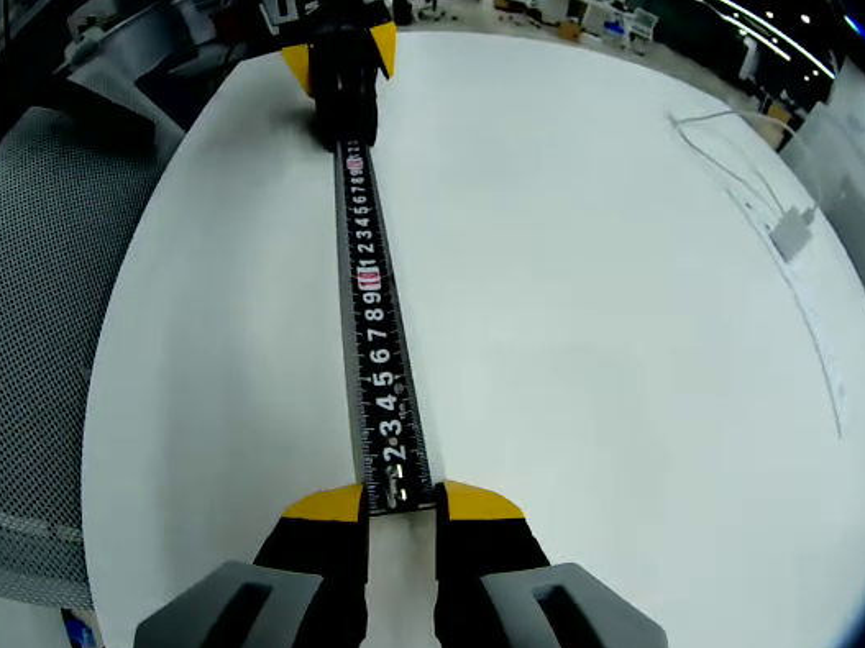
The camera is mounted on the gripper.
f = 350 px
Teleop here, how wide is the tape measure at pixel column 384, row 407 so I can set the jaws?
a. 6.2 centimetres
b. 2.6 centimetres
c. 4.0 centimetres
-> b
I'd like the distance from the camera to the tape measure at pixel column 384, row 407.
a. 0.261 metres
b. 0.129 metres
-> b
